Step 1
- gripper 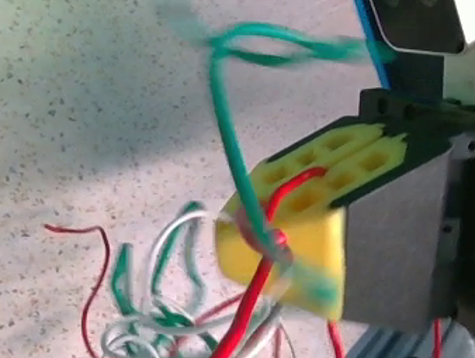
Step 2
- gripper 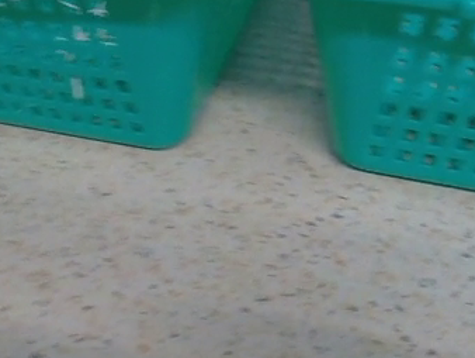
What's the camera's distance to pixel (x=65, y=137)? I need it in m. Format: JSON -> {"result_m": 0.278}
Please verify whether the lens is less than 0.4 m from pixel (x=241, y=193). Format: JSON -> {"result": true}
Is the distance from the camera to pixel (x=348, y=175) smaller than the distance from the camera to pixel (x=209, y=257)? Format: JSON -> {"result": false}
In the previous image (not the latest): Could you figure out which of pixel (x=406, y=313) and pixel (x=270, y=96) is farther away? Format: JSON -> {"result": "pixel (x=270, y=96)"}
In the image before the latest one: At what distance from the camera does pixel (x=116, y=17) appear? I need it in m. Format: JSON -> {"result_m": 0.324}
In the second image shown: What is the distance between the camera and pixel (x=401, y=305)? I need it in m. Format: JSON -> {"result_m": 0.208}
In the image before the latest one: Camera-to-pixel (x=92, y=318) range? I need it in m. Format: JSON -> {"result_m": 0.253}
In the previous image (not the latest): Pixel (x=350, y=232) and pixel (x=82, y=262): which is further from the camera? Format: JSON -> {"result": "pixel (x=82, y=262)"}
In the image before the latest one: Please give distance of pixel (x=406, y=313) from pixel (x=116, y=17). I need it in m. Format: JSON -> {"result_m": 0.241}
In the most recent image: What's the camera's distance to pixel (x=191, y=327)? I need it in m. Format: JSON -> {"result_m": 0.199}
